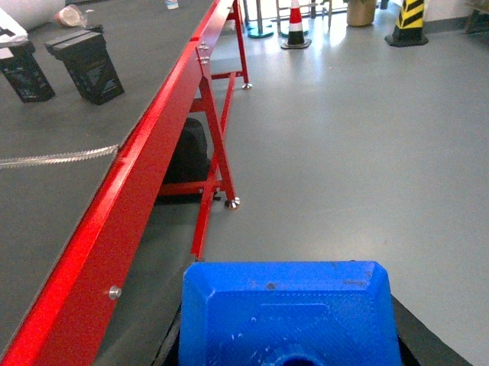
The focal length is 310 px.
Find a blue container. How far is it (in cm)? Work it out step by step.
Location: (306, 313)
Edges: (182, 313), (393, 313)
Apparent size = 393 − 182 = 211 px
Real size ≈ 4.4 cm
Depth = focal length × real size / apparent size = 310 × 4.4 / 211 = 6.5 cm
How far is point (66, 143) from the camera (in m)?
0.589
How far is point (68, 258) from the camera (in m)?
0.373
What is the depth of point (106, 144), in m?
0.564
